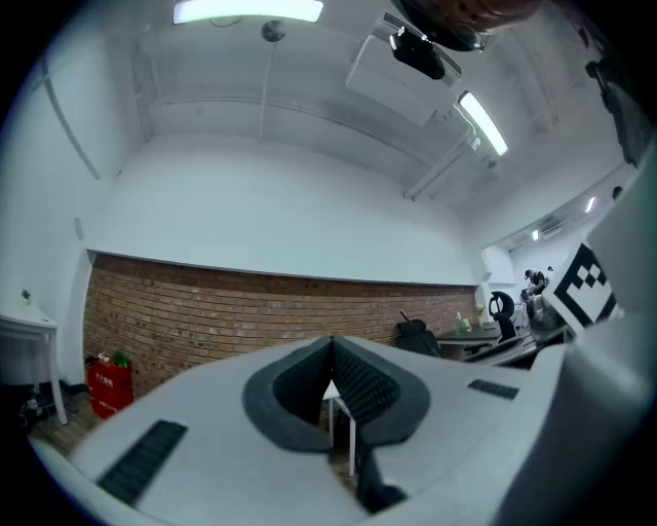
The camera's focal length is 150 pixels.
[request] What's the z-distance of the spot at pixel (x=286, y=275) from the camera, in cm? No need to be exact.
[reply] 115 centimeters
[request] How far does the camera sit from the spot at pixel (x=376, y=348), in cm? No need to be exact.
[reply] 9 centimeters
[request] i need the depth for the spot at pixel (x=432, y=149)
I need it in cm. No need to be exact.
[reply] 175 centimeters
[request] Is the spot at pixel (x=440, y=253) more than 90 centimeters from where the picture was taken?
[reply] Yes
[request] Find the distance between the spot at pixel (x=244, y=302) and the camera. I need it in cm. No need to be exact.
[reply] 108 centimeters
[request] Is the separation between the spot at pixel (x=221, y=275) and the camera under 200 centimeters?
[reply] Yes
